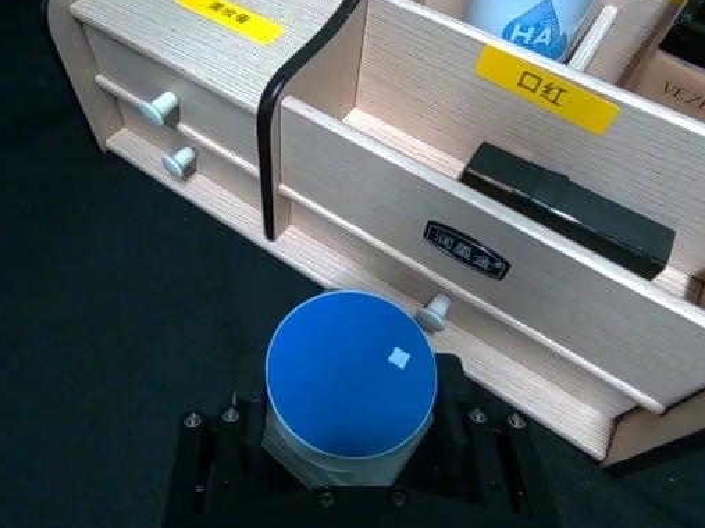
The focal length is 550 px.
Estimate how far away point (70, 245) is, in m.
0.253
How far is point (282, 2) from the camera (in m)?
0.238
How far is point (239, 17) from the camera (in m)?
0.229
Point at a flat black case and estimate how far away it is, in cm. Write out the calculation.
Location: (572, 210)
Opposite edges: (470, 159), (668, 258)
Size in the image = √((668 − 470)² + (258 − 159)²) = 221 px
Real size ≈ 7.6 cm
Distance = focal length × real size ÷ size in the image = 550 × 7.6 ÷ 221 = 18.9 cm
